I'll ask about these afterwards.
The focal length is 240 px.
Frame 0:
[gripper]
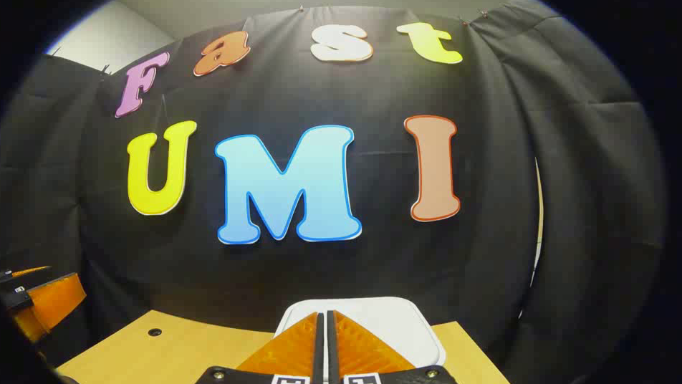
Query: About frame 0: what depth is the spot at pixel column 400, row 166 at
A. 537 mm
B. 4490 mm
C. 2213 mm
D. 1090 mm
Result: A
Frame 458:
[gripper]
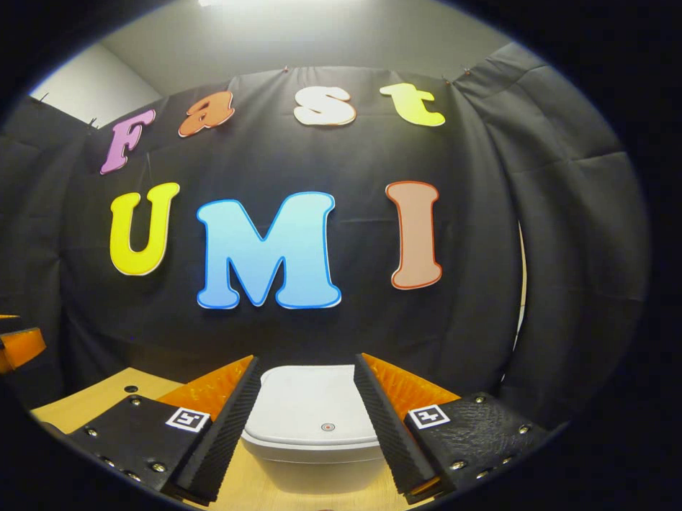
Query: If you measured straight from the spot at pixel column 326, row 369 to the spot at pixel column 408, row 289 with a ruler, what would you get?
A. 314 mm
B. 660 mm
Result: A
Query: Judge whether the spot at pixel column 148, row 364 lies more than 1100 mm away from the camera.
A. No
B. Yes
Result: A
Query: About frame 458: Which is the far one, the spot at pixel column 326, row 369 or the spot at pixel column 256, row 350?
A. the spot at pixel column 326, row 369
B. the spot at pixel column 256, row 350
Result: B
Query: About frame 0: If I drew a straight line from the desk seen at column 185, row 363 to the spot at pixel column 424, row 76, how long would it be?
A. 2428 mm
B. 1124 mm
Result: B
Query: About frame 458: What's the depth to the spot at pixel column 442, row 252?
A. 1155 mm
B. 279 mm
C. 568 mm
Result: C
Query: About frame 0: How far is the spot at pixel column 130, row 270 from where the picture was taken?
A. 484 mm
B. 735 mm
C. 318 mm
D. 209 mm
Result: A
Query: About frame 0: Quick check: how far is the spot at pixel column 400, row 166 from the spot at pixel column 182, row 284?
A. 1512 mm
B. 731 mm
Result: B
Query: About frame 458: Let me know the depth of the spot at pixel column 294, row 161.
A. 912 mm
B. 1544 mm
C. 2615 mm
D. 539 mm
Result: D
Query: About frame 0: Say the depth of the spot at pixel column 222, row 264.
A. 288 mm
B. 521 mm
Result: B
